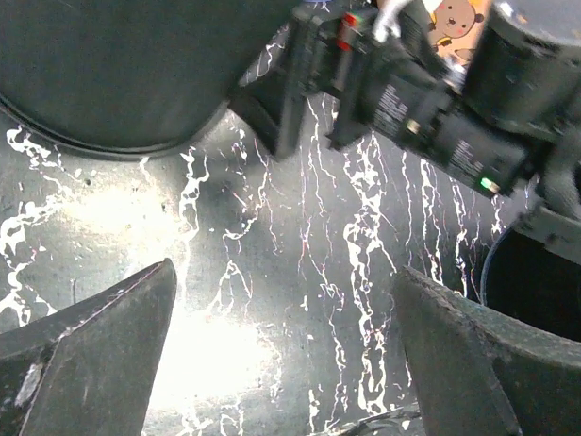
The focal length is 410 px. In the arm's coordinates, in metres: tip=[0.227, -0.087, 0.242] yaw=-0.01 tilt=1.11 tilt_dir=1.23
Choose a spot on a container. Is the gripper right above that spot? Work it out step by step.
Container: at (103, 59)
Where the gripper would land: (140, 267)
Gap right in the image ~ -0.050 m
Gap up in the image ~ 0.128 m
Image right, in the arm's axes = (cos(yaw), sin(yaw)) = (cos(-0.01), sin(-0.01)) = (1.000, -0.010)
Image up, in the arm's axes = (-sin(yaw), cos(yaw)) = (0.010, 1.000)
Move = gap right * image right + gap up * image up = -0.050 * (1.000, -0.010) + 0.128 * (0.010, 1.000) = (-0.049, 0.129) m
New position = tip + move = (0.227, -0.087) + (-0.049, 0.129) = (0.178, 0.042) m
Length of the move = sqrt((-0.049)**2 + 0.129**2) = 0.138 m
Lined up (within 0.02 m)? 0.138 >= 0.02, so no
